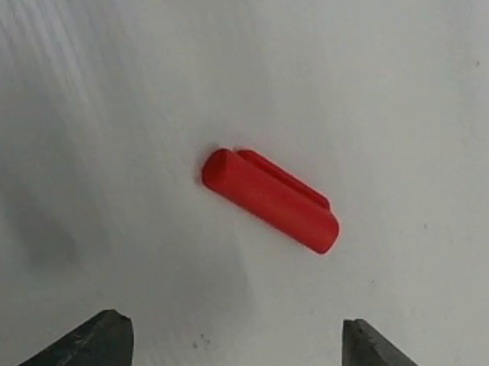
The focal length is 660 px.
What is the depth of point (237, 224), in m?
0.177
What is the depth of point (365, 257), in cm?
20.4
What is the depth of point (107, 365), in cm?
13.0
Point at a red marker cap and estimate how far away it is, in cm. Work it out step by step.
Location: (242, 176)
Opposite edges: (260, 217), (287, 173)
Size in pixels = sqrt((287 - 260)^2 + (217 - 173)^2) = 52 px
True size: about 1.4 cm
Distance = focal length * true size / size in pixels = 660 * 1.4 / 52 = 17.8 cm
